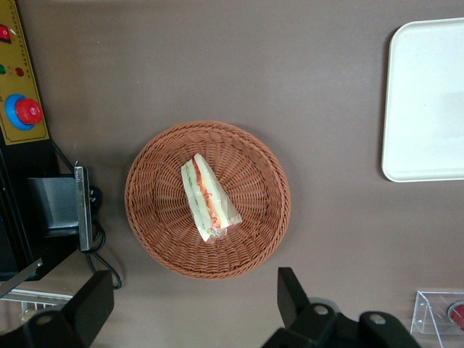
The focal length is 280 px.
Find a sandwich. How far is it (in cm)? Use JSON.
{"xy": [214, 213], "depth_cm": 42.9}
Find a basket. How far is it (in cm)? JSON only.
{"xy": [249, 170], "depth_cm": 51.5}
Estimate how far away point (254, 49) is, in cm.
47.6
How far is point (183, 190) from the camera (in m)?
0.521
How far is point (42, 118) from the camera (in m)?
0.505
